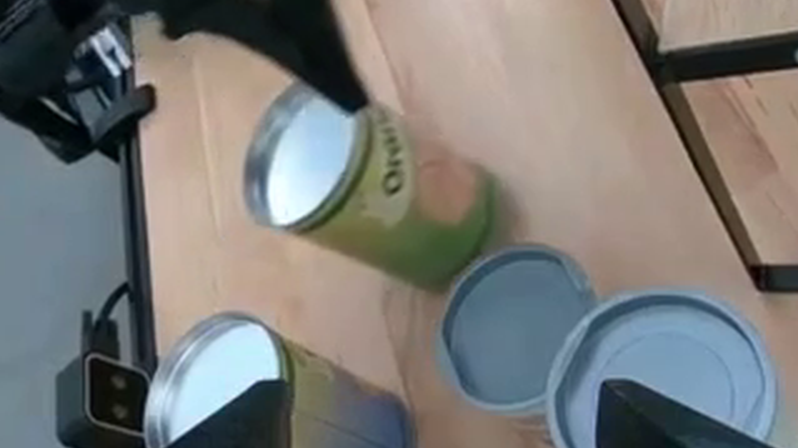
<question>What does the can @ (366, 188) measure lengthwise?
1) 0.242 m
2) 0.115 m
3) 0.055 m</question>
<answer>2)</answer>
<question>Before I do anything, I need to know how wide the can @ (366, 188) is.
1) 0.028 m
2) 0.061 m</question>
<answer>2)</answer>
